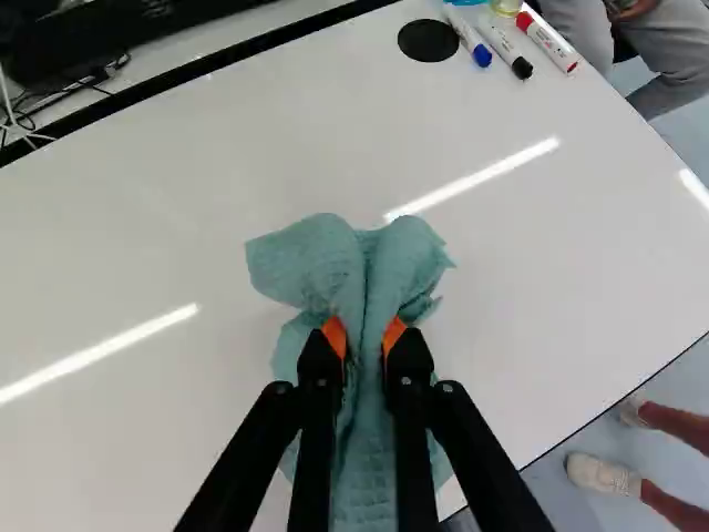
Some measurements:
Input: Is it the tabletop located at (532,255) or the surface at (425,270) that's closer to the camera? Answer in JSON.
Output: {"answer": "surface at (425,270)"}
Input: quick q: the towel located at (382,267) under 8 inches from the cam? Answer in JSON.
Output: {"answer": true}
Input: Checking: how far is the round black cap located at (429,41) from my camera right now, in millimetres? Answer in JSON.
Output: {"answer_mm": 380}
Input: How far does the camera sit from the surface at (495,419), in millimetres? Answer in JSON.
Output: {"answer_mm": 250}
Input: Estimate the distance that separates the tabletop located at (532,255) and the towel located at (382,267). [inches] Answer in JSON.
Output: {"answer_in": 9.3}
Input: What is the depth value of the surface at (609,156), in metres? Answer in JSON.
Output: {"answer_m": 0.328}
